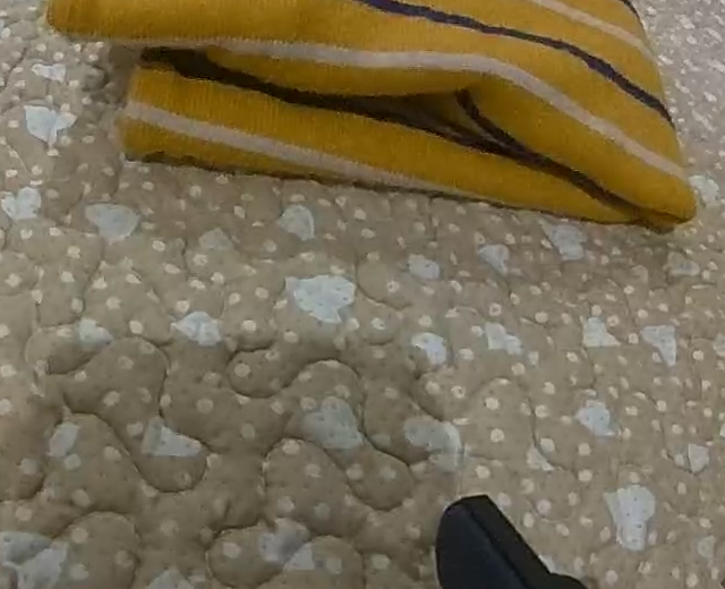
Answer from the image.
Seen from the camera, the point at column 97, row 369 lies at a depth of 14.7 cm.
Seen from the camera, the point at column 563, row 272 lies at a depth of 21.5 cm.
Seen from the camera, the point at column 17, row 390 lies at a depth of 13.6 cm.
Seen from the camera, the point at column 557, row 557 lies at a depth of 15.3 cm.
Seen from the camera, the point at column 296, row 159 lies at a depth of 19.7 cm.
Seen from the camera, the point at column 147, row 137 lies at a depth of 18.5 cm.
